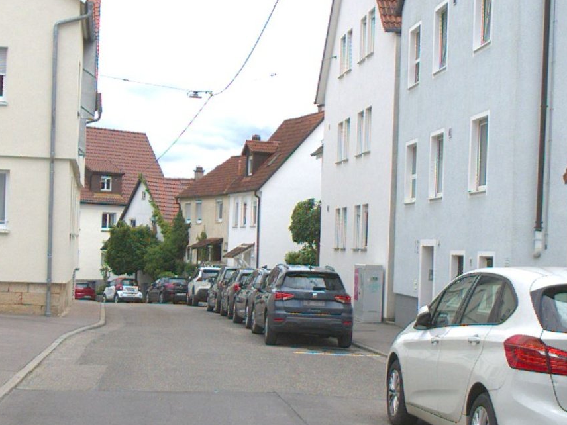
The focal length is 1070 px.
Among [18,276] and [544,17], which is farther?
[18,276]

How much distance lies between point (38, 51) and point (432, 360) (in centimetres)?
1899

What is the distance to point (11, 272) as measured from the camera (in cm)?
2612

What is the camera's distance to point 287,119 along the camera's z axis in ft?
211

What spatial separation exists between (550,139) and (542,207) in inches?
46.8

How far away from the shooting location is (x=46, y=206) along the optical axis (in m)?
26.3

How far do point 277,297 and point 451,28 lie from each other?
7314mm

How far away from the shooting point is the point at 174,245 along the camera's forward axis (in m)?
68.1

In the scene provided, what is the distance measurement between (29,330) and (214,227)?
4301 cm

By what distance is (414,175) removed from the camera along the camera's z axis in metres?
27.5

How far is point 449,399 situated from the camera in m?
9.03

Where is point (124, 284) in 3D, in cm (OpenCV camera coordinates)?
(-970, 420, 6496)

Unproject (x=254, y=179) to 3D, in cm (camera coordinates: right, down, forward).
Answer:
(-162, -174, 5941)

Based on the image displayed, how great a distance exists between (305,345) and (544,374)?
1391 cm

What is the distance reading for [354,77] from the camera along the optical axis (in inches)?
1373

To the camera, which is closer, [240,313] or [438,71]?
[438,71]

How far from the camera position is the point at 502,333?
26.4ft

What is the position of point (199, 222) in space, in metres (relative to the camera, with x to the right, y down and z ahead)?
(-5.27, 0.55, 66.69)

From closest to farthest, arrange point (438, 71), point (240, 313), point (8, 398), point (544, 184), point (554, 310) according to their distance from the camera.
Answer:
point (554, 310), point (8, 398), point (544, 184), point (438, 71), point (240, 313)

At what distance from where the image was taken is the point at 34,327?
22433 millimetres

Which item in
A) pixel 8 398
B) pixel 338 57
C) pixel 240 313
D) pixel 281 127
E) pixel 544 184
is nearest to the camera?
pixel 8 398

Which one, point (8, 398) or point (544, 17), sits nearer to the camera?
point (8, 398)

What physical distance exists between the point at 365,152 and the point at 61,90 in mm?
10294
